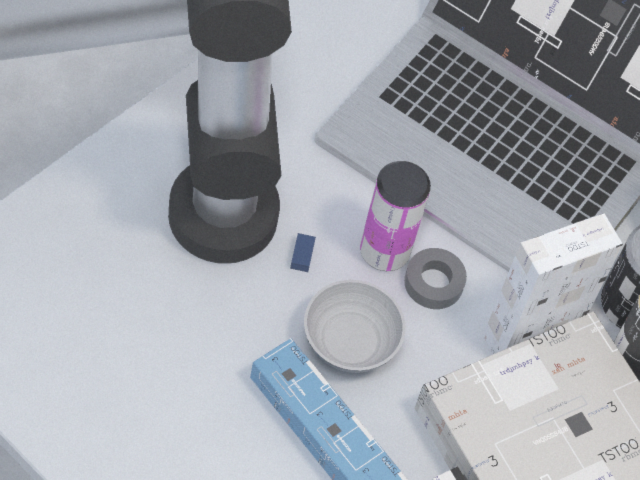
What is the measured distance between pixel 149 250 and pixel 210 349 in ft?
0.417

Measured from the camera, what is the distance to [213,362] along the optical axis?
1.768 m

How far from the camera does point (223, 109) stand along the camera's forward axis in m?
1.629

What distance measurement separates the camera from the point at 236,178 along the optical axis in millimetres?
1703

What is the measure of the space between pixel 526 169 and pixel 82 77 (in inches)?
41.42

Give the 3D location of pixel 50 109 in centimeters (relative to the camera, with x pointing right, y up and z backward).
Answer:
(-40.9, 19.8, -273.1)

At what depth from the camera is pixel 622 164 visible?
75.89 inches

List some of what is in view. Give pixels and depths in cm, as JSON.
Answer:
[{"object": "can", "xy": [394, 215], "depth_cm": 174.6}]

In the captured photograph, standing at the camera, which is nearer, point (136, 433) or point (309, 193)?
point (136, 433)

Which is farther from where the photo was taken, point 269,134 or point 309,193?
point 309,193

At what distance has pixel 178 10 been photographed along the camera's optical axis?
1.534m

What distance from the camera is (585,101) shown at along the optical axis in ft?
6.390

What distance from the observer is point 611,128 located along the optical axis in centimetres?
194.4

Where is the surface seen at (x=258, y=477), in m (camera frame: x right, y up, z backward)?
(-0.059, -0.226, -1.712)

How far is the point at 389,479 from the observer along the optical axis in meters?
1.687

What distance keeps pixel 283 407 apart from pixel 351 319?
0.428 ft

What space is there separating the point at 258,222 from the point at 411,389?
0.748 feet

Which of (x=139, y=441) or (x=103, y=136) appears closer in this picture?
(x=139, y=441)
